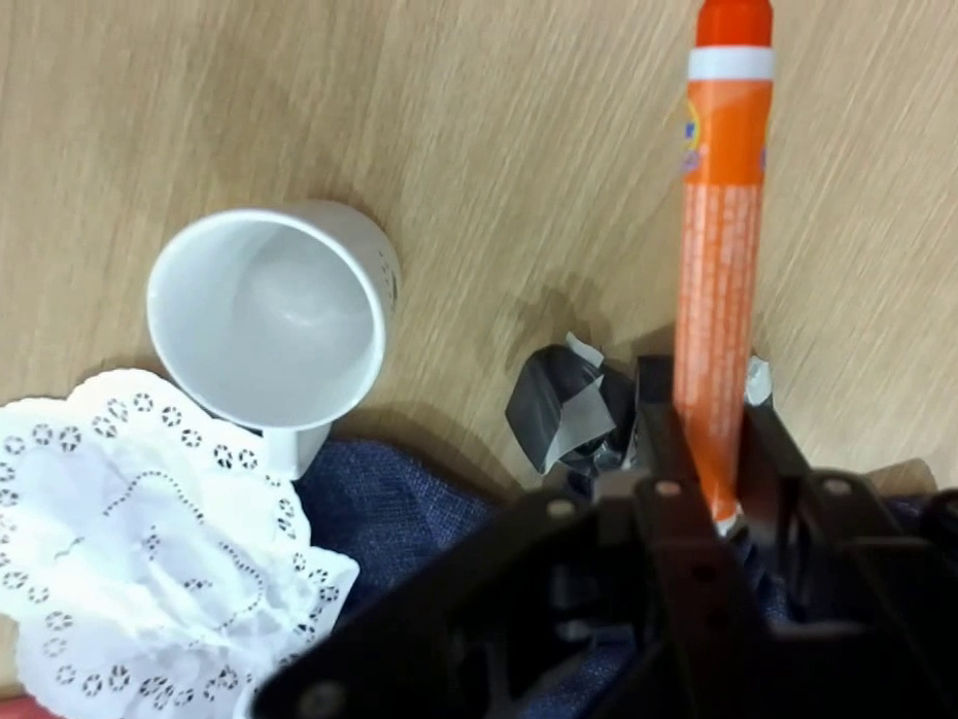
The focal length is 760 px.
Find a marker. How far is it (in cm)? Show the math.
Pixel: (723, 227)
Endpoints: (681, 259), (757, 263)
Size in the image = sqrt((757 - 681)**2 + (263 - 259)**2) = 76 px
Actual size ~ 1.6 cm
Distance = focal length * actual size / size in the image = 760 * 1.6 / 76 = 16.0 cm
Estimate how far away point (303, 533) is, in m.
0.408
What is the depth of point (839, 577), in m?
0.111
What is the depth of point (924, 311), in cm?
40.9
